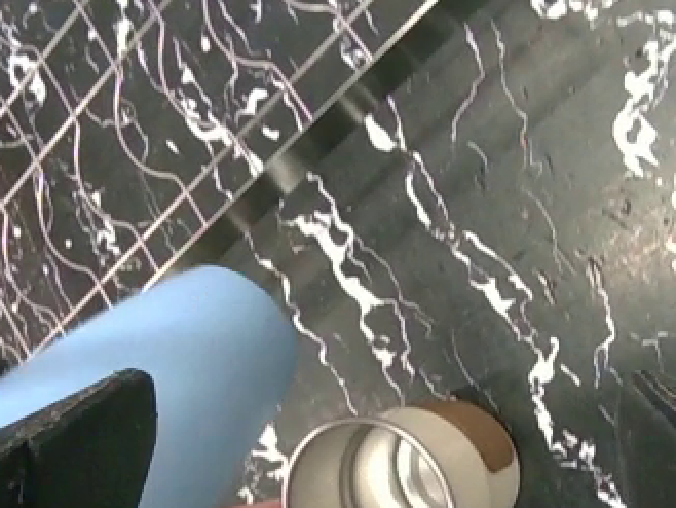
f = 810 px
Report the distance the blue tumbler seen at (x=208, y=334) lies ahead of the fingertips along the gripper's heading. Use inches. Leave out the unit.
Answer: 2.8
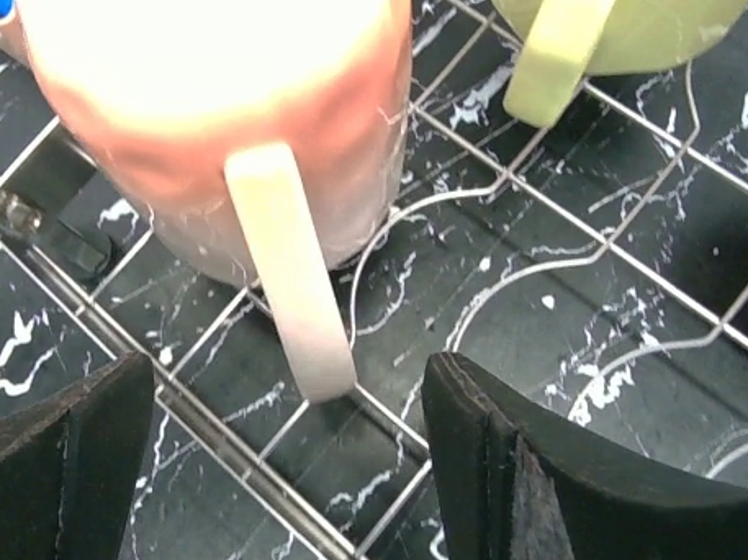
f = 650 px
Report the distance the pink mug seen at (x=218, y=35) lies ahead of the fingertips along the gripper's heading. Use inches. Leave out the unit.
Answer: 1.2
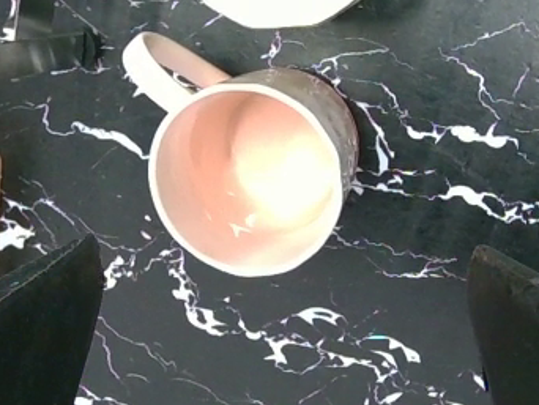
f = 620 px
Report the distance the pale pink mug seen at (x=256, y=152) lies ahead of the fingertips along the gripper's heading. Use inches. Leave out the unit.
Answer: 6.2
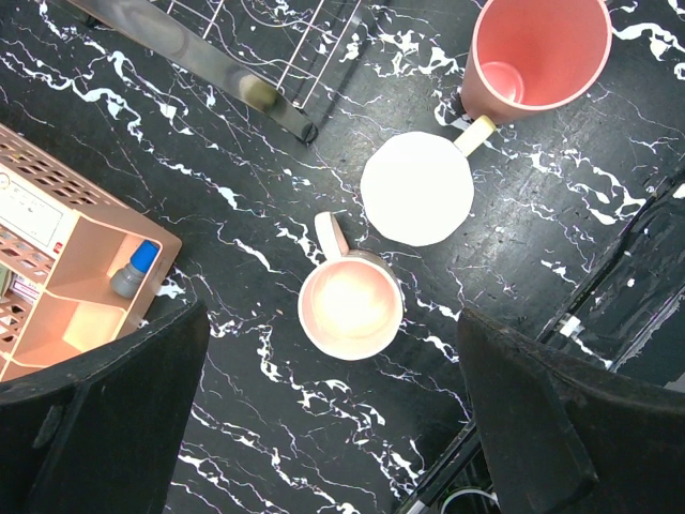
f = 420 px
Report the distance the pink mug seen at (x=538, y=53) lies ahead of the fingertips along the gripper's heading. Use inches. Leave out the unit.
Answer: 10.6
